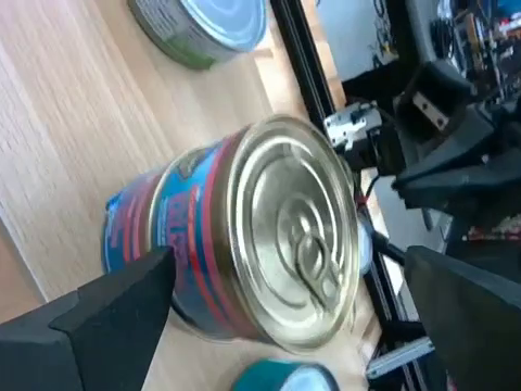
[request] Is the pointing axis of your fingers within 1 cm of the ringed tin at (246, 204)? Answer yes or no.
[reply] no
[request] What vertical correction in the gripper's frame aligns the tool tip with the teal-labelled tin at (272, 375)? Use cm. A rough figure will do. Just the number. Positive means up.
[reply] -10
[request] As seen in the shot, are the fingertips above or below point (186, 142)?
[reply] below
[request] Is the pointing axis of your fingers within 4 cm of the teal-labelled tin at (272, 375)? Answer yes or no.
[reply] no
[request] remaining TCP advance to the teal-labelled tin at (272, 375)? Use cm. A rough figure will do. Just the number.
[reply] 5
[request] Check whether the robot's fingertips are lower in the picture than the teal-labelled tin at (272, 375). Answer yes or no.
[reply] no
